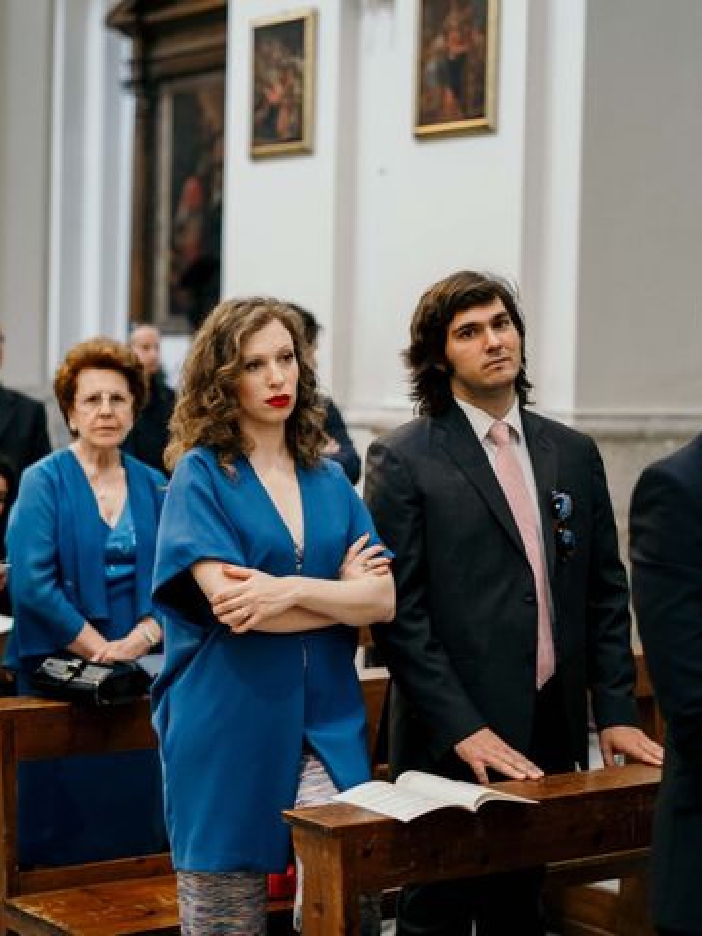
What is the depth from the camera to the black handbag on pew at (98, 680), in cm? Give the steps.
Opposite edges: (31, 677), (150, 686)
True size across the line of sight ~ 32.1 cm
Size in the image = sqrt((150 - 31)**2 + (686 - 677)**2) = 119 px
Focal length ~ 1990 px
Distance = focal length * true size / size in the image = 1990 * 32.1 / 119 = 536.8 cm
